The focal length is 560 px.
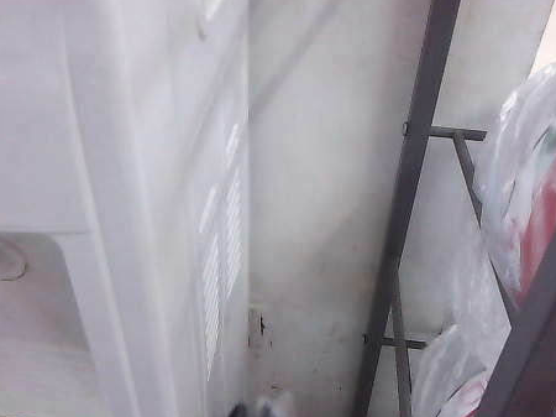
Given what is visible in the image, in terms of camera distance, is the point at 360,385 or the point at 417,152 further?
the point at 360,385

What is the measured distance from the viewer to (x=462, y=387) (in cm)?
48.3

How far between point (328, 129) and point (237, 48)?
0.443 ft

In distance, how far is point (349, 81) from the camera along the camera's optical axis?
1.643 ft

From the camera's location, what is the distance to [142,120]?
0.729 ft

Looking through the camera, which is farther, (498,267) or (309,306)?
(309,306)

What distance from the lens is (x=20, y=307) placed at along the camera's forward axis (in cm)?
32.5

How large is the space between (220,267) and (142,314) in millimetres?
176

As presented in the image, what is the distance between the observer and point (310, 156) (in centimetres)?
55.1

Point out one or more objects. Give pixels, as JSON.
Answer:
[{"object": "water dispenser", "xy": [146, 144]}]

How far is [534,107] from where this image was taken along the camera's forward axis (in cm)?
37.9

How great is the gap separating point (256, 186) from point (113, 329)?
1.054 ft

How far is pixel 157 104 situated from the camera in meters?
0.24

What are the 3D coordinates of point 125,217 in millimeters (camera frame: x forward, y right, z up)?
(234, -63, -3)

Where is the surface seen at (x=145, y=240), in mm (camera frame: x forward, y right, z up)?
(246, -57, -14)

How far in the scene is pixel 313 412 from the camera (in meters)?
0.81

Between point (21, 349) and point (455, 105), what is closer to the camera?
point (21, 349)
